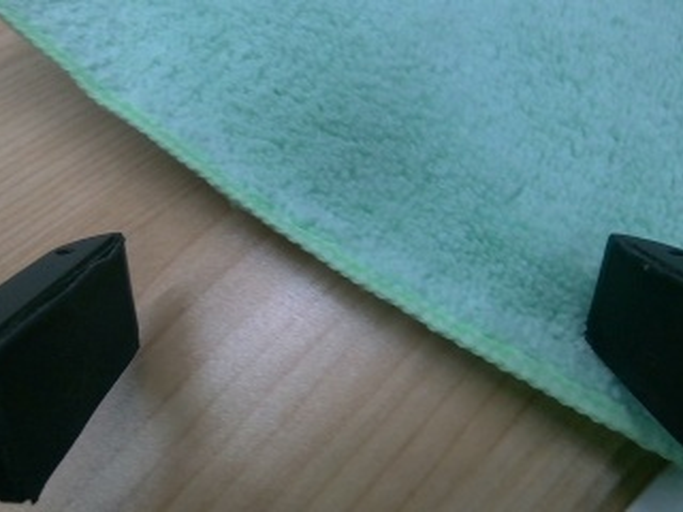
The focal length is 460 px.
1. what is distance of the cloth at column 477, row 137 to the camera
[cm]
approximately 10.3 cm
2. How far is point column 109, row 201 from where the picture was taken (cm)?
approximately 11.3 cm
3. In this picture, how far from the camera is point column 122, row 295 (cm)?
approximately 7.9 cm
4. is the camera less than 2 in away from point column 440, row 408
no
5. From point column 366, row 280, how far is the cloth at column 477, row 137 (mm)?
approximately 41 mm
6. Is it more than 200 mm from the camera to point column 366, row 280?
no
